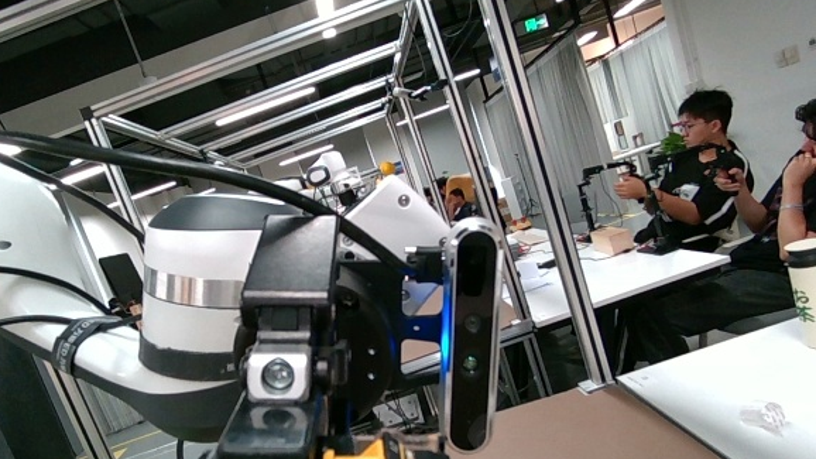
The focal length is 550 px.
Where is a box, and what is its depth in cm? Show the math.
Pixel: (610, 240)
Edges: (592, 241), (633, 241)
Apparent size = 633 - 592 = 41 px
True size ≈ 20.0 cm
Distance from the camera = focal length * true size / apparent size = 550 * 20.0 / 41 = 268.3 cm
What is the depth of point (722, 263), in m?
1.994
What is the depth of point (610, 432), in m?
1.048
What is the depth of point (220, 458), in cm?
12.8
